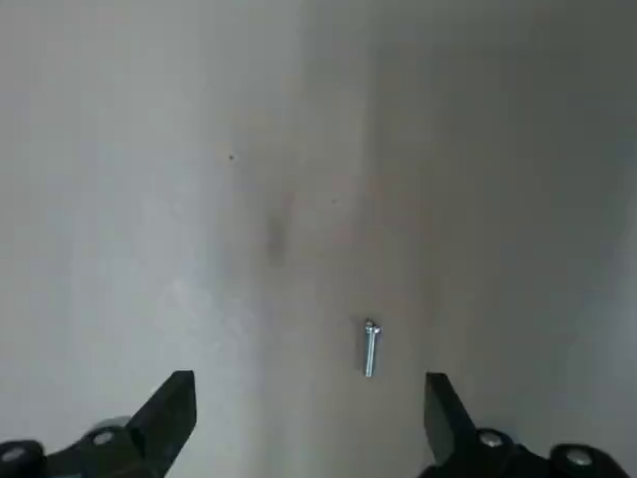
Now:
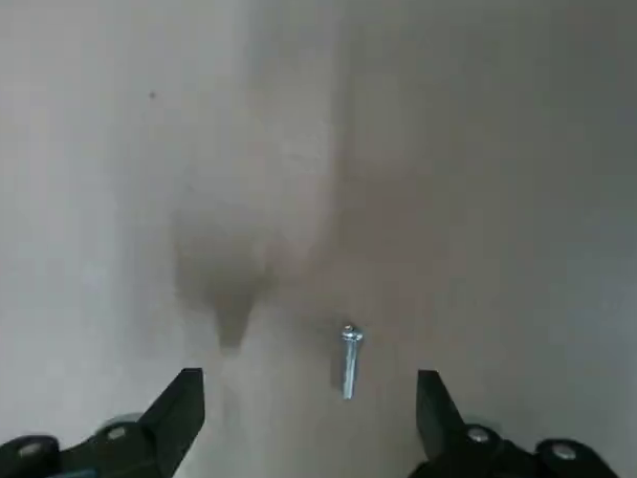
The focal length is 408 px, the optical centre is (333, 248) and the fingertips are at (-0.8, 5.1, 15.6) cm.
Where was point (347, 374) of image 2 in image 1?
[368, 358]
